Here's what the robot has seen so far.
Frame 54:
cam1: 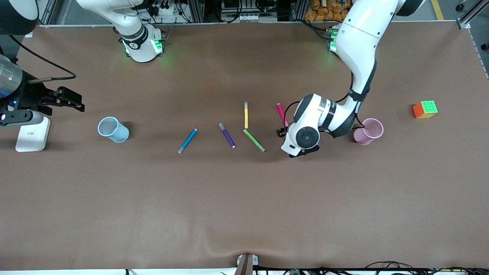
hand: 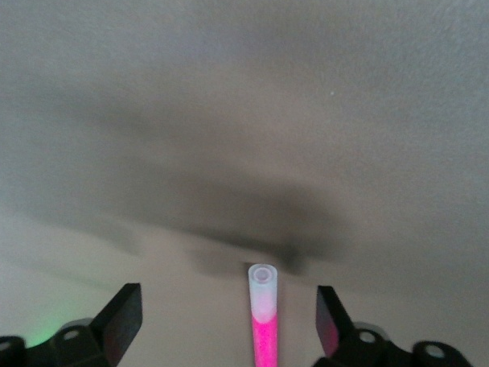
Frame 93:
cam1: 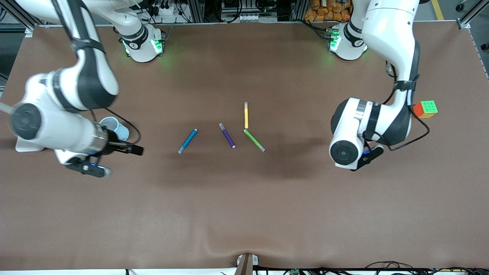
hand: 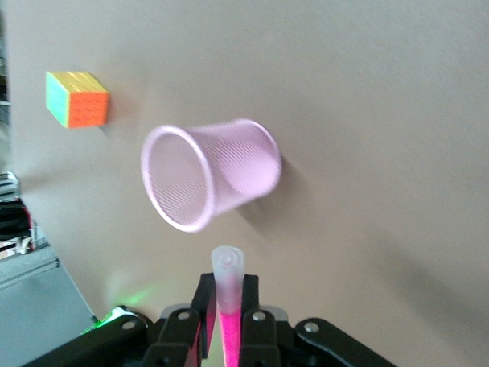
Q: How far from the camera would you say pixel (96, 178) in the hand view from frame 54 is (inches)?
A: 6.3
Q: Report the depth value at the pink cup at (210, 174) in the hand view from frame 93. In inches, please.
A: 9.4
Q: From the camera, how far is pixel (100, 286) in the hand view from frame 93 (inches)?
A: 27.4
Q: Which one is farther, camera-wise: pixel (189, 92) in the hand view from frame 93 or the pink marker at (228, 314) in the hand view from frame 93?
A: pixel (189, 92) in the hand view from frame 93
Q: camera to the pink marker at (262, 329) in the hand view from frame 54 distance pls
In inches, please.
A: 7.7
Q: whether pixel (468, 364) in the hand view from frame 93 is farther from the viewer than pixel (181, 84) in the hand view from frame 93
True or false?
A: False
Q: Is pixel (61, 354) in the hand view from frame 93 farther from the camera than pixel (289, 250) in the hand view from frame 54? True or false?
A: False
